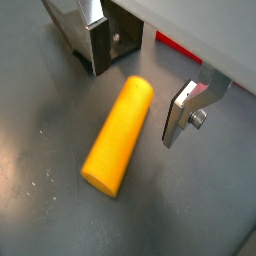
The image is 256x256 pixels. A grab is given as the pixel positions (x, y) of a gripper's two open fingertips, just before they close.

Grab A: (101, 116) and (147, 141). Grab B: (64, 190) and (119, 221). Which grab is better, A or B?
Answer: A

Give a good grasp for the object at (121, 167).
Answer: [[98, 120], [147, 147]]

